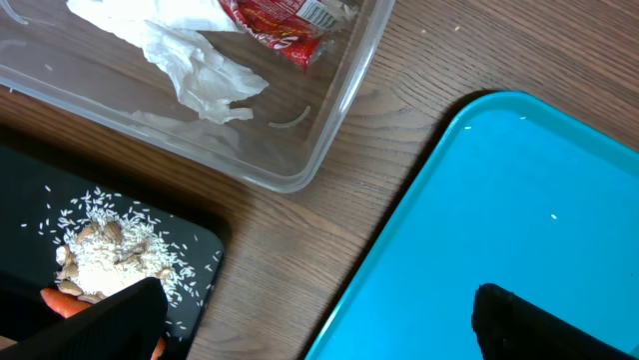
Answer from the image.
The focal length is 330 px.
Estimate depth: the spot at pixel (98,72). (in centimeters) About 27.4 cm.
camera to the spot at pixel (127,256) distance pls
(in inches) About 11.9 in.
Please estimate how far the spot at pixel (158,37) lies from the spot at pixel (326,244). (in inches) About 8.6 in.
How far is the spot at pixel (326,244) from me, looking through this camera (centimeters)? About 30.9 cm.
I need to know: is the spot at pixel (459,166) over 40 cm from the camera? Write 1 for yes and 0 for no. 0
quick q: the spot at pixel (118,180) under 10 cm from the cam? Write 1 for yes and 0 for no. 0
